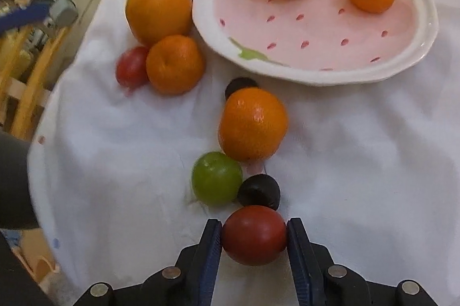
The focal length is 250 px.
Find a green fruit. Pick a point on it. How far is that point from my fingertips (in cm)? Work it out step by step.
Where the fingertips would meet: at (256, 231), depth ≈ 12.9 cm
Green fruit: at (216, 178), depth ≈ 13.5 cm
Ahead = object depth - fingertip depth = 13.5 - 12.9 = 0.6 cm
Right of the fingertips ≈ -2.2 cm
Down from the fingertips ≈ -2.9 cm
Total distance = √(ahead² + right² + down²) = √(0.6² + (-2.2)² + (-2.9)²) = 3.7 cm
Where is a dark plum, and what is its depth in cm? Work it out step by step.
Location: (259, 192)
Edges: (239, 187), (280, 193)
Size in pixels = √((280 - 239)² + (193 - 187)²) = 41 px
Physical size ≈ 2.3 cm
Distance from the camera = focal length · physical size / size in pixels = 250 · 2.3 / 41 = 14.0 cm
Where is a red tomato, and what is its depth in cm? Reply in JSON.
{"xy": [254, 240], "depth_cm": 10.7}
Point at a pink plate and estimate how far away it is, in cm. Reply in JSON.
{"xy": [408, 54], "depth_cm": 12.7}
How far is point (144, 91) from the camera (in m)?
0.18
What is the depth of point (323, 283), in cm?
7.2
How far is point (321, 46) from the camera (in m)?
0.17
